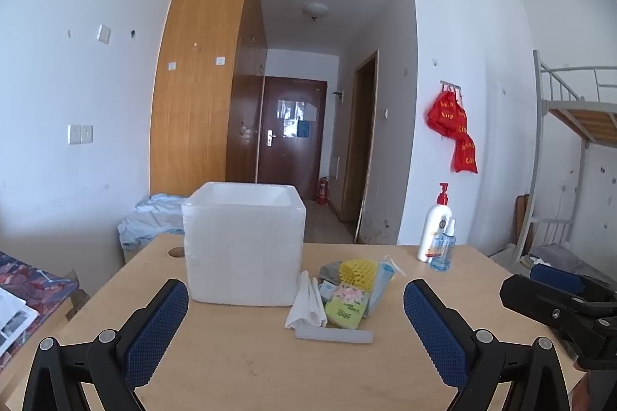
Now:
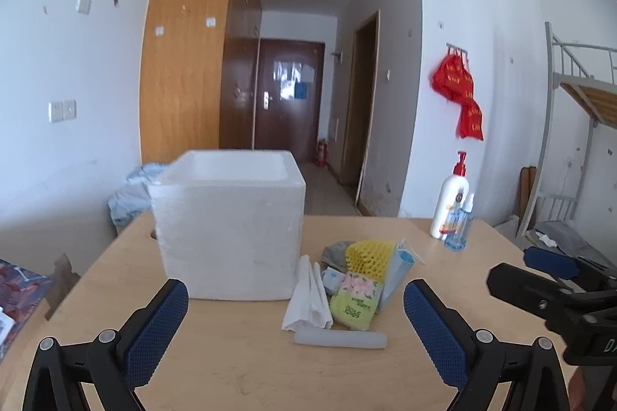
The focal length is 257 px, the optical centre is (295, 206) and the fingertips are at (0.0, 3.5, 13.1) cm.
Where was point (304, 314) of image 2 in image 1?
[303, 314]
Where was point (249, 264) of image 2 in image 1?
[259, 273]
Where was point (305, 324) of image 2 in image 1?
[304, 322]
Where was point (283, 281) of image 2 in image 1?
[286, 289]
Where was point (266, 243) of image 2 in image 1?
[273, 255]
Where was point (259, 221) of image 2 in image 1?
[268, 238]
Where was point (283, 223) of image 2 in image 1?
[287, 240]
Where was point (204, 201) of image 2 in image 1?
[226, 220]
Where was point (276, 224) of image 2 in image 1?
[281, 241]
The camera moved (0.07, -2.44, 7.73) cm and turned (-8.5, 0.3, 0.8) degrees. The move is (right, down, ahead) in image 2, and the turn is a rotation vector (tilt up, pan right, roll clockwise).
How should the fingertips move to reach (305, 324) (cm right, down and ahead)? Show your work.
Same point in image 1: (304, 322)
Lens distortion: small
With the camera's turn undone = (304, 322) rotated by (8.5, -0.3, -0.8) degrees = (303, 279)
Parallax in y = 279 - 324 = -45 px
Pixels from centre = 279 - 206 = 73 px
Depth = (focal length * move down - pixels from centre * move ahead) / parallax = (257 * (-2.44) - 73 * 7.73) / (-45) = (-627.08 - 564.29) / (-45) = -1191.37 / (-45) = 26.5 cm
Right of the camera ~ 1.1 cm
Down from the camera ~ 13.1 cm
From the fingertips = (right, down, depth) - fingertips = (1.1, 13.1, 26.5) - (0.0, 3.5, 13.1) = (1.1, 9.6, 13.4) cm
Between the fingers? no
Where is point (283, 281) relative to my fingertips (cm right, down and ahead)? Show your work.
Same point in image 1: (286, 289)
Lens distortion: small
With the camera's turn undone = (286, 289) rotated by (8.5, -0.3, -0.8) degrees = (286, 249)
Parallax in y = 249 - 281 = -32 px
Pixels from centre = 249 - 206 = 43 px
Depth = (focal length * move down - pixels from centre * move ahead) / parallax = (257 * (-2.44) - 43 * 7.73) / (-32) = (-627.08 - 332.39) / (-32) = -959.47 / (-32) = 30.0 cm
Right of the camera ~ -1.4 cm
Down from the camera ~ 9.0 cm
From the fingertips = (right, down, depth) - fingertips = (-1.4, 9.0, 30.0) - (0.0, 3.5, 13.1) = (-1.4, 5.5, 16.9) cm
Between the fingers? no
